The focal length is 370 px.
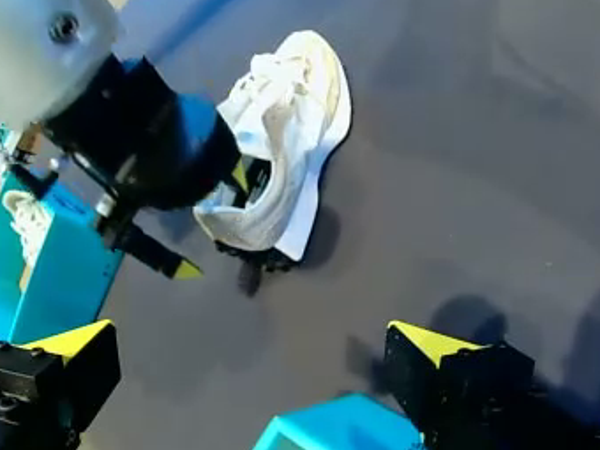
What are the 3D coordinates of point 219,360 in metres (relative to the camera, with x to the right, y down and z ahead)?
(-0.089, 0.160, 0.409)

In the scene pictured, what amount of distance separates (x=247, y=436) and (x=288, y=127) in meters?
0.329

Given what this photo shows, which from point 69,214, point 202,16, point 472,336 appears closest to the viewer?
point 472,336

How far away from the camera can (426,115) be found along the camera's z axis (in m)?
0.379

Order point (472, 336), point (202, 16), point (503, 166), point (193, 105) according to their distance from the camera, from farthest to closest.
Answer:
point (202, 16) > point (503, 166) > point (472, 336) > point (193, 105)

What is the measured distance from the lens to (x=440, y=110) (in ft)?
1.220

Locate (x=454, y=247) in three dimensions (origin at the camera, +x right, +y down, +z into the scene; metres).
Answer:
(0.145, 0.024, 0.329)

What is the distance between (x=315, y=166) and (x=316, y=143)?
26 millimetres

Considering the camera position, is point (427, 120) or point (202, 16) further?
point (202, 16)

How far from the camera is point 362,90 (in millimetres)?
426

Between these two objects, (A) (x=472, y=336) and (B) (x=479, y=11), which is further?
(B) (x=479, y=11)

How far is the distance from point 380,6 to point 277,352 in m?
0.464

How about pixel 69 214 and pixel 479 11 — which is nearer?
pixel 479 11

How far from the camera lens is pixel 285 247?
1.256 ft

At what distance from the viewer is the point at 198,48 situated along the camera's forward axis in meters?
0.628

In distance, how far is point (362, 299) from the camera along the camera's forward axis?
1.172ft

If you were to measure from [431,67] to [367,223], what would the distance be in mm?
198

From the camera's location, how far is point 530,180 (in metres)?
0.307

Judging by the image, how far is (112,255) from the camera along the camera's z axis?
0.527 meters

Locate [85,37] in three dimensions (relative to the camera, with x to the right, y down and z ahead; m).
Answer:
(-0.100, -0.088, 0.139)

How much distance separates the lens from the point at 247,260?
0.418 metres

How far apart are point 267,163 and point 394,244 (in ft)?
0.499

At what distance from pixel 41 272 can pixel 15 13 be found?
0.439 metres
